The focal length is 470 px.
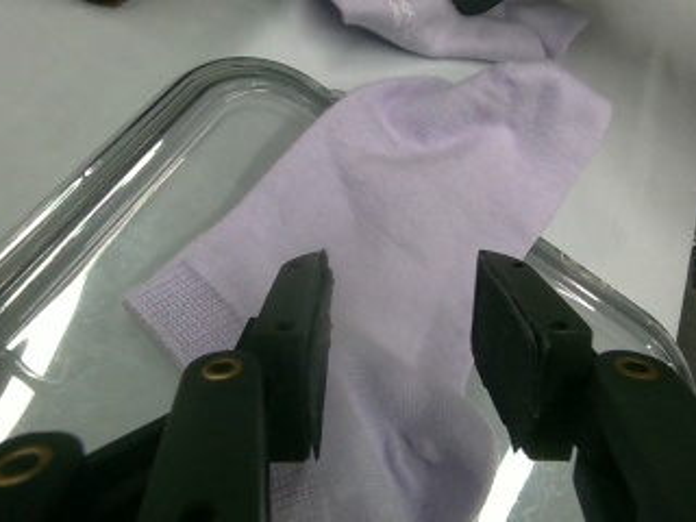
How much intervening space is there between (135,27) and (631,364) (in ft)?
0.510

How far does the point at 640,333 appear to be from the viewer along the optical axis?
0.551 feet

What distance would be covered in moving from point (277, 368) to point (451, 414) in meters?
0.055

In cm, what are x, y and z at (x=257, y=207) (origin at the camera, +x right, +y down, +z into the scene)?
(-2.2, -1.3, 11.9)

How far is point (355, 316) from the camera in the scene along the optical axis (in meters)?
0.116

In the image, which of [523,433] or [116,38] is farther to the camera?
[116,38]

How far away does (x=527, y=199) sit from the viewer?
15.4cm

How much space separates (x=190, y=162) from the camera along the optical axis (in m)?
0.133

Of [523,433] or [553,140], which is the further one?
[553,140]

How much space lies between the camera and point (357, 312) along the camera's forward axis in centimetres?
11.6

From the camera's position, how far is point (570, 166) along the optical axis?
160 mm

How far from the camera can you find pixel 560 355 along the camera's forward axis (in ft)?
0.225

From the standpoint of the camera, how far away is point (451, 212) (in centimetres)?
13.9

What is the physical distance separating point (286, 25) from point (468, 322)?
4.70 inches

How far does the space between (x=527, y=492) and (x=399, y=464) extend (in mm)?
57

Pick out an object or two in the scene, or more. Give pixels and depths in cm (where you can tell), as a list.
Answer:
- clear tray (114, 196)
- lilac sock (418, 205): 13.4 cm

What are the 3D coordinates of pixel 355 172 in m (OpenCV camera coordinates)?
(0.002, -0.024, 0.130)
